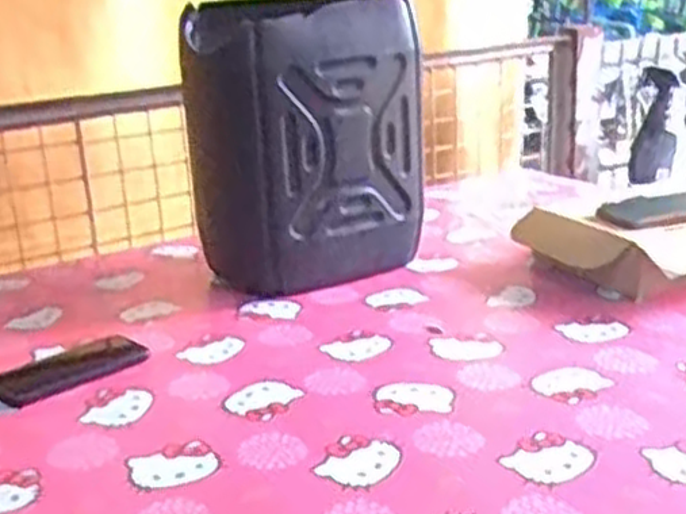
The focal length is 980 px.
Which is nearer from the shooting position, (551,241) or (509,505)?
(509,505)

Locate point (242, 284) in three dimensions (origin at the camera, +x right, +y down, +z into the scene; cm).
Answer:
(-12.7, 3.5, 124.6)

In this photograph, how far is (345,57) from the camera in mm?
1237

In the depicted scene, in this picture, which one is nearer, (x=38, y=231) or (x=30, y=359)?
(x=30, y=359)

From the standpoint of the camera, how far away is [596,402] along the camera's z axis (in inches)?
37.71

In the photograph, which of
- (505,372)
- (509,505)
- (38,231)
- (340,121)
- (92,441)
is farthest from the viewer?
(38,231)

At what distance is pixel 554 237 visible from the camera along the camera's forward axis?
1243 millimetres

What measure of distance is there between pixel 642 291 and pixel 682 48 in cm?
127.7

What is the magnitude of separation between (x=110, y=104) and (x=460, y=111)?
2.492 feet

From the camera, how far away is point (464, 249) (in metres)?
1.470

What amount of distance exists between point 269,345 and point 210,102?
33.1 cm

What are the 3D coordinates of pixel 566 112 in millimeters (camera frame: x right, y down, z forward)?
(466, -301, 2028)

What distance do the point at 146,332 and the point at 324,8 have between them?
0.459 m

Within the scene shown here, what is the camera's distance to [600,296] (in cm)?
122.8

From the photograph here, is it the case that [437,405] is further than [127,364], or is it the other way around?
[127,364]

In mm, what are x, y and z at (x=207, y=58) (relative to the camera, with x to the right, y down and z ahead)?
(-170, -249, 1233)

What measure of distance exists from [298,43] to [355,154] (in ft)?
0.514

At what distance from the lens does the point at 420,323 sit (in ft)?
3.868

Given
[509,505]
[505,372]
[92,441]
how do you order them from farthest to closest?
[505,372]
[92,441]
[509,505]

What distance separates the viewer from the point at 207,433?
93.2 cm

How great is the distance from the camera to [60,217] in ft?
4.936

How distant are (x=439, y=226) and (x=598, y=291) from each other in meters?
0.382

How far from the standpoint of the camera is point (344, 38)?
123.8 cm
